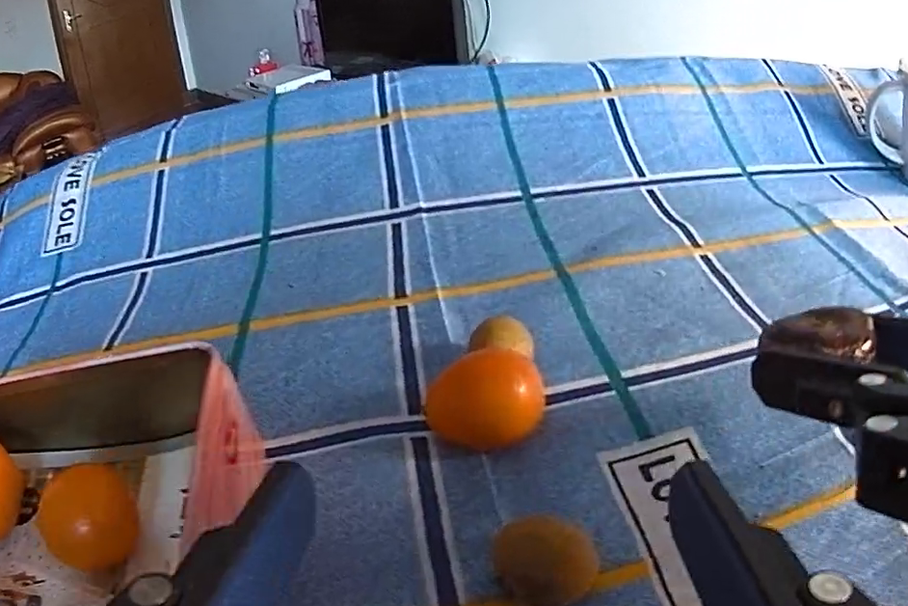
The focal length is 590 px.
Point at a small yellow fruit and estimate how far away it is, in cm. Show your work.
Pixel: (501, 337)
Edge pixels: (473, 331), (532, 339)
Size in pixels = sqrt((532 - 473)^2 + (339 - 331)^2) = 60 px
Real size ≈ 2.3 cm
Distance = focal length * real size / size in pixels = 590 * 2.3 / 60 = 22.6 cm
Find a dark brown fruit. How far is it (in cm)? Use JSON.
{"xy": [819, 334], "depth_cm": 16.5}
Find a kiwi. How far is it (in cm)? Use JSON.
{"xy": [546, 562], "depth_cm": 14.4}
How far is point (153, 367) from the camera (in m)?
0.181
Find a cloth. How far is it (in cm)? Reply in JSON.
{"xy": [603, 196], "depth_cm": 34.7}
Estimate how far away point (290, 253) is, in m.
0.314
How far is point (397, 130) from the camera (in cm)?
36.3
